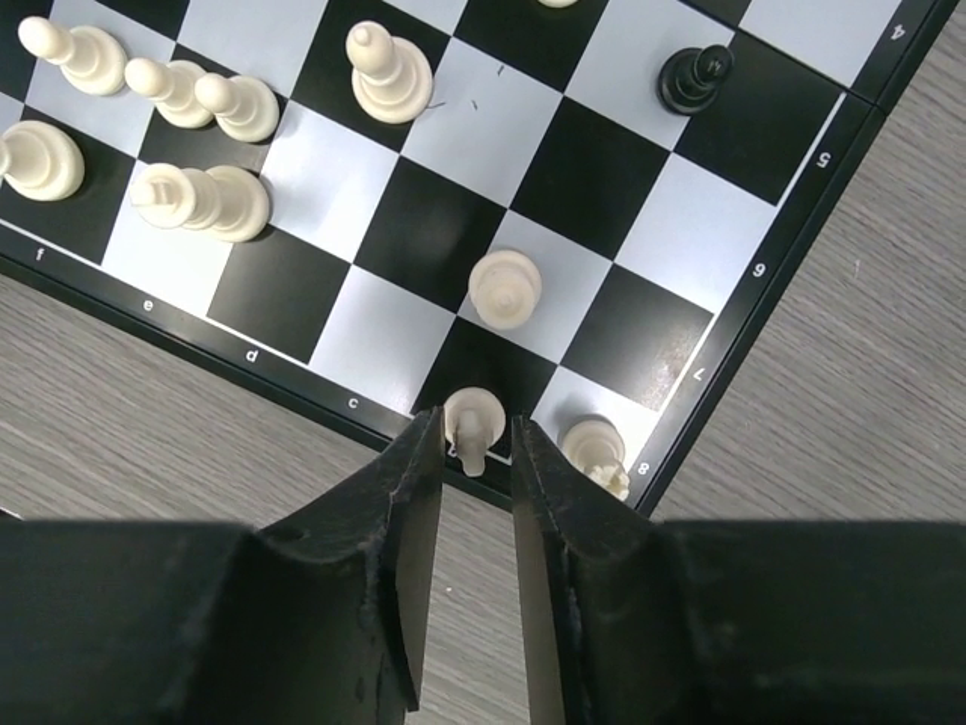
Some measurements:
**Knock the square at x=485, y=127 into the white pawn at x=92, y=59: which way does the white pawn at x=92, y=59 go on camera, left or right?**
Left

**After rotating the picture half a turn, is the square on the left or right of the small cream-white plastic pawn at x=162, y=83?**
Left

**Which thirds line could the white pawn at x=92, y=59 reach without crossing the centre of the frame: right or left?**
Left

